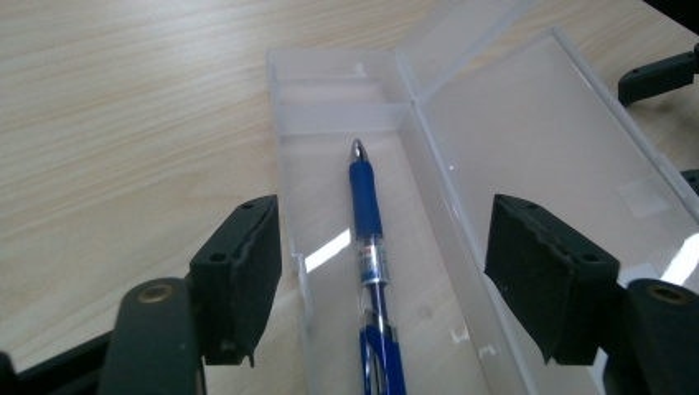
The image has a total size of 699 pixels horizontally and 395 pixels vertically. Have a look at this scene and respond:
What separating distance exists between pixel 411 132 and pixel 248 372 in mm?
132

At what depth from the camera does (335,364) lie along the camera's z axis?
0.438 ft

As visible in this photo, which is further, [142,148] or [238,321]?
[142,148]

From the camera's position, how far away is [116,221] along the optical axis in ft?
0.482

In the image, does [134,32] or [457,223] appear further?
[134,32]

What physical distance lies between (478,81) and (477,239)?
0.081 m

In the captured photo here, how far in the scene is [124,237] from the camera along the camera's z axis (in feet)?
0.473

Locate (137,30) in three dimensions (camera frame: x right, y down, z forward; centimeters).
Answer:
(-12.3, -9.7, 20.5)

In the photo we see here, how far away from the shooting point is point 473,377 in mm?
139

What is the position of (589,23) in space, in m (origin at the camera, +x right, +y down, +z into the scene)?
(0.204, -0.149, 0.303)

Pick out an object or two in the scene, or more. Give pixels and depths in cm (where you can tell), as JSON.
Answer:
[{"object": "open clear plastic pencil case", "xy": [429, 190]}, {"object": "blue pen", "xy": [368, 247], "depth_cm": 15.0}]

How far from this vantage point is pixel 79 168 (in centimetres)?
15.6

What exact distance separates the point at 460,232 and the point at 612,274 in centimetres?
8.6

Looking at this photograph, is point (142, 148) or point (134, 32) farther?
point (134, 32)

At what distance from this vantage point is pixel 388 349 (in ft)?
0.419

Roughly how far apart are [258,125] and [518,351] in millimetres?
154

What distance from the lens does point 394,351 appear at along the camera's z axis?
12.8 cm

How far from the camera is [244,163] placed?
172 mm
